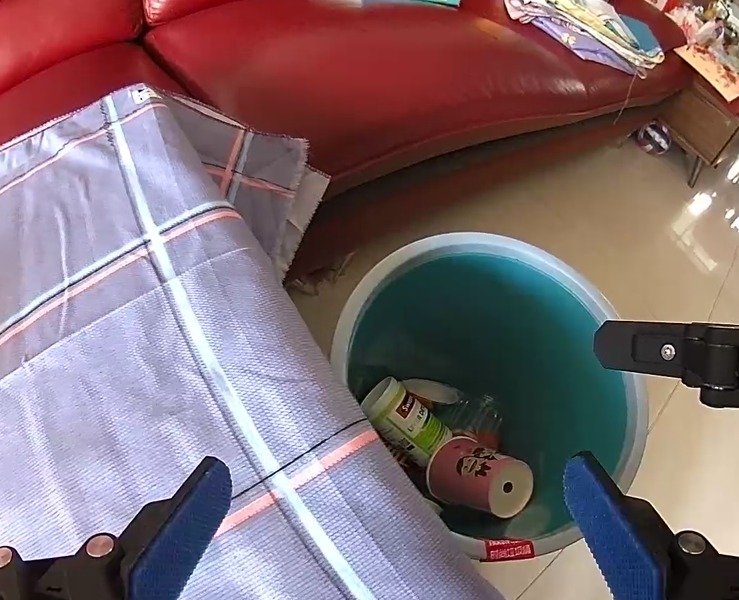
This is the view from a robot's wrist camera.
Question: whats closer to the camera the spot at (379,45) or the spot at (210,220)
Answer: the spot at (210,220)

Question: whats closer to the camera the spot at (313,393) or the spot at (396,417)
Answer: the spot at (313,393)

Question: whats closer to the camera the spot at (718,331) or the spot at (153,178)
Answer: the spot at (718,331)

Question: How much is the distance from the spot at (718,331) to the spot at (313,393) in millimeters?
Answer: 153mm

Question: What's the range from the camera to the spot at (148,432) in millimeters?
Answer: 154mm

Question: How far is it from the spot at (396,417) over to the spot at (379,45) in millimeters?
Answer: 530mm

